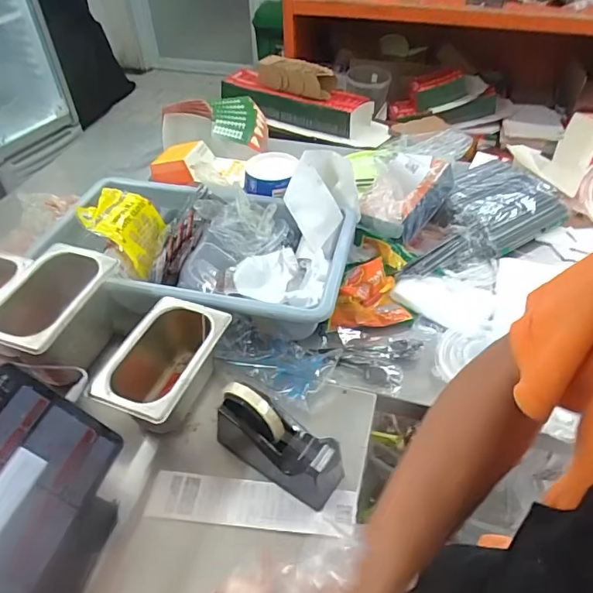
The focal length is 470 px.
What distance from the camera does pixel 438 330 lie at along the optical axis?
0.725 m

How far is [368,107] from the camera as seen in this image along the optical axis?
1.846 m

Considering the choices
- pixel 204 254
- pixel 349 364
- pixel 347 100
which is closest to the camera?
pixel 349 364

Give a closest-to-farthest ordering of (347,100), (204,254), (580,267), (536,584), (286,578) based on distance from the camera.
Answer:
(536,584) < (580,267) < (286,578) < (204,254) < (347,100)

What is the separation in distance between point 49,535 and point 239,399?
0.755 feet

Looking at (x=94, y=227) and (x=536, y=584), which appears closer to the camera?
(x=536, y=584)

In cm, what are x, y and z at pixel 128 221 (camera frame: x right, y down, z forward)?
(-27.6, -12.3, 78.0)

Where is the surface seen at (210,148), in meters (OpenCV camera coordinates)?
(-0.181, -0.313, 1.002)

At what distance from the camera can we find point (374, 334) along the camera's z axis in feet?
2.386

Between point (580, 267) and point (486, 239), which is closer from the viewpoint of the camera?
point (580, 267)

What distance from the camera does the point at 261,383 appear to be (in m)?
0.650

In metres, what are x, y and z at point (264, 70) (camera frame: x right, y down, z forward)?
(-0.124, -0.873, 1.834)

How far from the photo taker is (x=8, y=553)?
449 millimetres

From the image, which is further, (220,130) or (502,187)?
(220,130)

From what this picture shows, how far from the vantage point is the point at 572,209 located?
2.955 ft

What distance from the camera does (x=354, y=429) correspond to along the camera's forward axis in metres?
0.655

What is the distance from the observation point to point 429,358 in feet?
2.268

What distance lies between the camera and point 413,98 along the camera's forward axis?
2179mm

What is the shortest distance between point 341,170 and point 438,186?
0.179m

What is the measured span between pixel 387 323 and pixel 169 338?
1.082 feet

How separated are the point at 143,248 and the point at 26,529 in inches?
17.55

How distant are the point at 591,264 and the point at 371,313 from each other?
16.94 inches

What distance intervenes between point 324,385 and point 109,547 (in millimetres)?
325
